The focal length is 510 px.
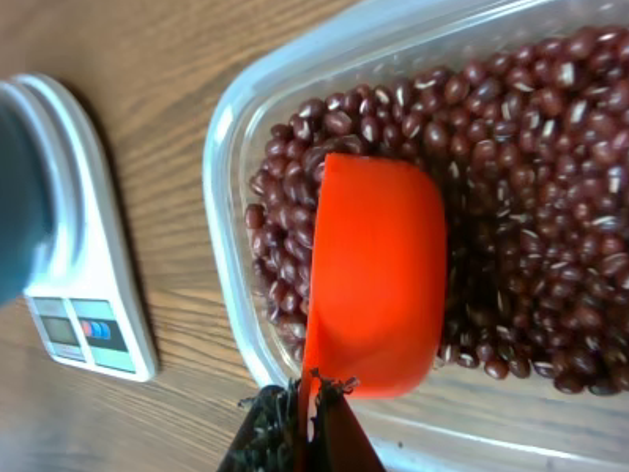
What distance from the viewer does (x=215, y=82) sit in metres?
0.258

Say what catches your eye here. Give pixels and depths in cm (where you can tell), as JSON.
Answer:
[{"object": "orange scoop", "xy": [375, 267], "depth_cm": 11.2}, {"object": "beans", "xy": [602, 182], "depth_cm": 12.1}, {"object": "clear tub", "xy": [227, 182]}]

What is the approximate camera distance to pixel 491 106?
0.438 ft

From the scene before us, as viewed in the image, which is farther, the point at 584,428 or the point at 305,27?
the point at 305,27

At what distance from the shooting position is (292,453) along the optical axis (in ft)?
0.225

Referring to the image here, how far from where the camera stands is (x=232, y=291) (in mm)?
166

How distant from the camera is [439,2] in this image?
0.339ft

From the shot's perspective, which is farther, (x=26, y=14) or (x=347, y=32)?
(x=26, y=14)

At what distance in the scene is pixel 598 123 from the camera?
11.9 cm

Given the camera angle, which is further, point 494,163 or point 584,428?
point 584,428

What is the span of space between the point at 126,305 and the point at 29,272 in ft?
0.206

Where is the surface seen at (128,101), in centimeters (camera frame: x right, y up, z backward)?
(-11.4, 8.2, -31.2)

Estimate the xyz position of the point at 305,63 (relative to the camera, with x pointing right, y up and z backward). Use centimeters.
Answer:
(-0.2, 4.4, -13.1)

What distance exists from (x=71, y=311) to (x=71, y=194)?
107 millimetres

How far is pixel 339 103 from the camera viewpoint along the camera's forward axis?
146mm

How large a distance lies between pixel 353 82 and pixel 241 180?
0.047 meters

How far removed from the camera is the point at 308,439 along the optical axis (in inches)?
2.90

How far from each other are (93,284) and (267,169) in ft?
0.770
